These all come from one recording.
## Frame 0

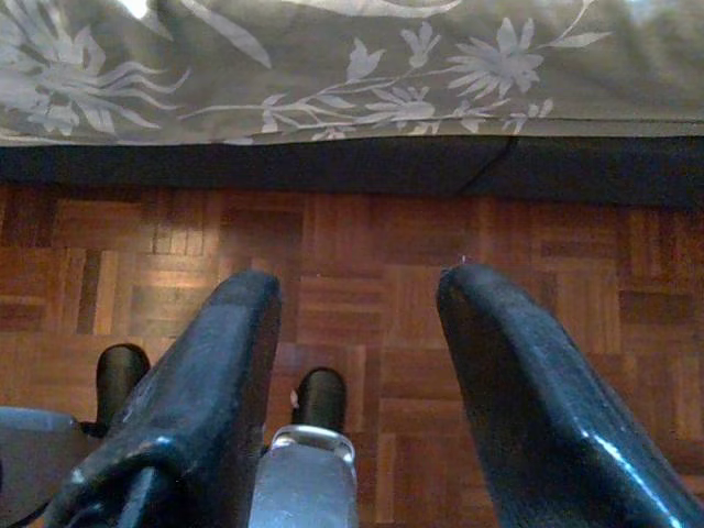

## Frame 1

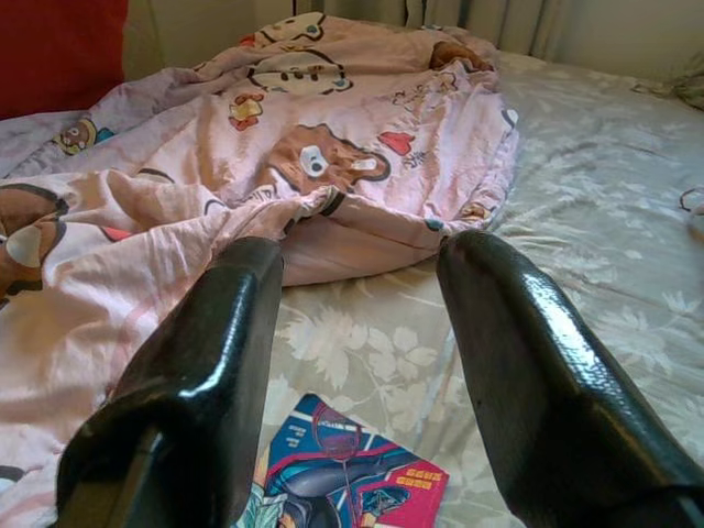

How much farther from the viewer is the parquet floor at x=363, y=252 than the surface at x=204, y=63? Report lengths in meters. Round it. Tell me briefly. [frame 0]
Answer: 0.32m more distance.
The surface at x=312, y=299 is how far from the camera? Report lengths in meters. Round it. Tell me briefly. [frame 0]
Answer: About 0.69m.
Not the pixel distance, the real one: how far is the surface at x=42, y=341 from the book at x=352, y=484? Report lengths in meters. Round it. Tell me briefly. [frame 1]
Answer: Somewhere around 0.31m.
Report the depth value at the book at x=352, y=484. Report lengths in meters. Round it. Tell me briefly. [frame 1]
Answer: 0.36m, roughly.
